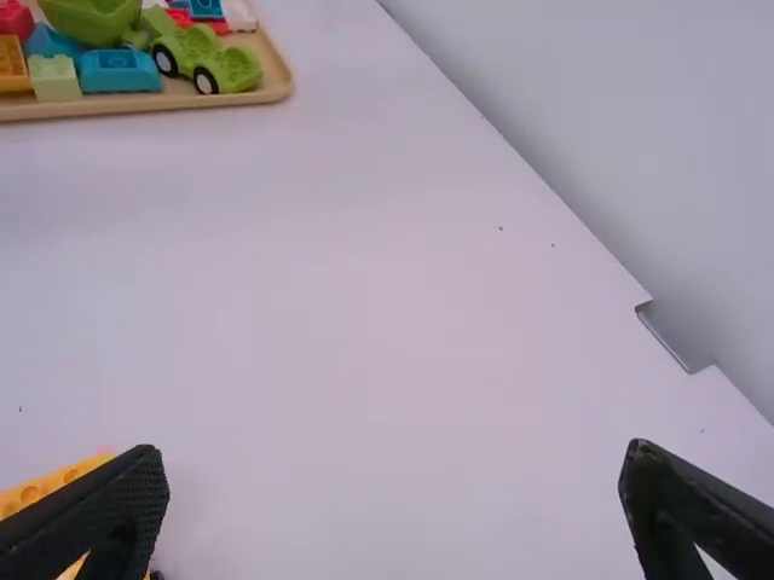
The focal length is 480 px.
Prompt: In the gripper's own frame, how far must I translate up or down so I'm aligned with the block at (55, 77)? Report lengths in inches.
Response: 2.6in up.

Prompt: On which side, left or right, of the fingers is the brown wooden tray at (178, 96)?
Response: Left.

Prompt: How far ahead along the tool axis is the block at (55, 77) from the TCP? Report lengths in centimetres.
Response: 33.8cm.

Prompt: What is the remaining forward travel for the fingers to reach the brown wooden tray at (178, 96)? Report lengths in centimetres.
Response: 37.7cm.

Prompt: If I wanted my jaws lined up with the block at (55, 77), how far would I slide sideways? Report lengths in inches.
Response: 10.5in left.

